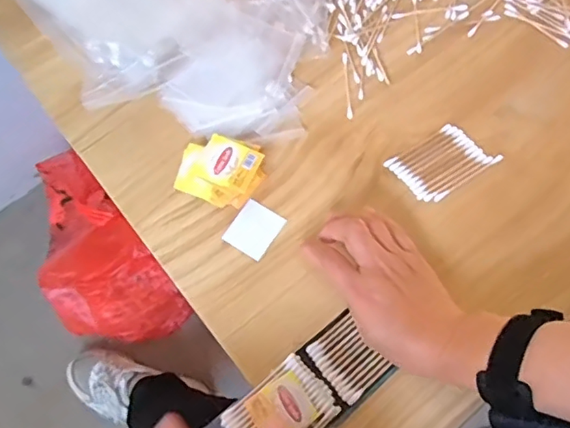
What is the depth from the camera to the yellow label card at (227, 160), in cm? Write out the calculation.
Edges: (202, 150), (255, 176)
Real span parallel to the image plane ≈ 5.0 cm
Span in pixels = √((255 - 202)² + (176 - 150)²) = 59 px
Focal length ≈ 540 px
Depth = focal length · real span / span in pixels = 540 · 5.0 / 59 = 45.8 cm
